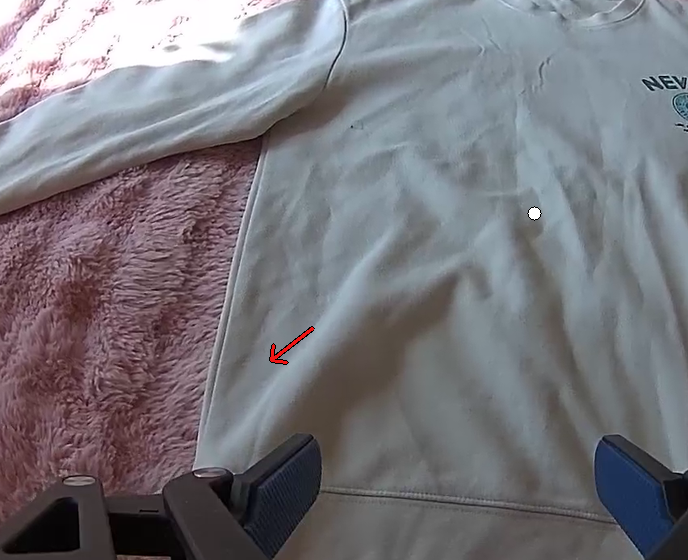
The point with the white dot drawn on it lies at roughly 39.7 cm from the camera.
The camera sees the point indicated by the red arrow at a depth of 35.3 cm.
